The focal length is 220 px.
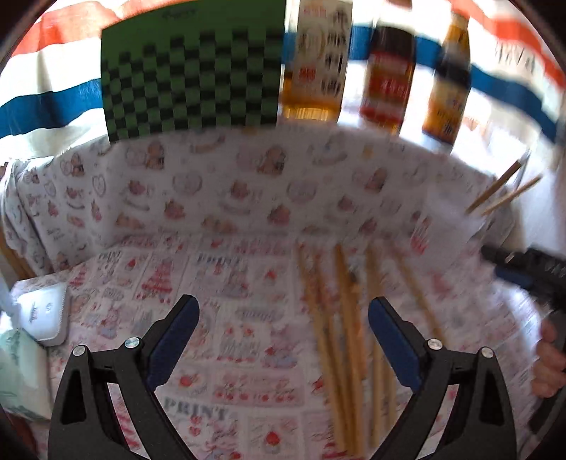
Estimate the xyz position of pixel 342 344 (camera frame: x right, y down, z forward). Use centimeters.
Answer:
(5.5, 9.8, 17.4)

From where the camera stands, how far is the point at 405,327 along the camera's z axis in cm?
7.7

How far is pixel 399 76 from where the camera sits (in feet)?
0.577

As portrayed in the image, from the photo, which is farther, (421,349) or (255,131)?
(255,131)

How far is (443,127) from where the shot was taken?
21.2cm

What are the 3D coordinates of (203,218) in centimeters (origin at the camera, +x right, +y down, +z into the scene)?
(-9.7, -2.3, 25.7)

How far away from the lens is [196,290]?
0.208 m

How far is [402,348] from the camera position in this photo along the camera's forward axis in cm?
7.0

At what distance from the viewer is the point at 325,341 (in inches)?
6.91

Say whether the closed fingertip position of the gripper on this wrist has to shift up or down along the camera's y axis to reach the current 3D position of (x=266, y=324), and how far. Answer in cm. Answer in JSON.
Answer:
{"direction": "down", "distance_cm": 4.6}

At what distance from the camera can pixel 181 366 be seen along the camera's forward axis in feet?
0.476

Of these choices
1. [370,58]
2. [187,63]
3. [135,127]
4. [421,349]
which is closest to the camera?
[421,349]

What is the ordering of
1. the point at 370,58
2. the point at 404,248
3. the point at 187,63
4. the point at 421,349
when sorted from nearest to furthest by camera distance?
the point at 421,349, the point at 187,63, the point at 370,58, the point at 404,248

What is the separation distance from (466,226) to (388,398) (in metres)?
0.200

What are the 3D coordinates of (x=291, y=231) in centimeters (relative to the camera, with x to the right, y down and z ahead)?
(1.3, -0.6, 28.6)

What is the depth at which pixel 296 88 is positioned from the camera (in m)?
0.194

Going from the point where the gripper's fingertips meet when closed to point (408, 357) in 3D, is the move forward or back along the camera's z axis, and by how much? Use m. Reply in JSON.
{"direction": "back", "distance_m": 0.067}

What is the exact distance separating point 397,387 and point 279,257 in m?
0.191

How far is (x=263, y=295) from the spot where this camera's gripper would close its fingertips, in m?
0.087

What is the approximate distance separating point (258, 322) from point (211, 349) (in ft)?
0.165

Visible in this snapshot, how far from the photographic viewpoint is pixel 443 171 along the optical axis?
235mm

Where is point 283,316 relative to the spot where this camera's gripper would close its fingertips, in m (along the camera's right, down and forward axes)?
(0.002, 0.041, 0.065)

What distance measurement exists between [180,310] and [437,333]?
0.247 m

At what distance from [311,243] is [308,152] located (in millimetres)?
116

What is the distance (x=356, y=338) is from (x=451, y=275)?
0.642 feet

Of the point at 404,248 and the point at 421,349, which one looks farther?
the point at 404,248
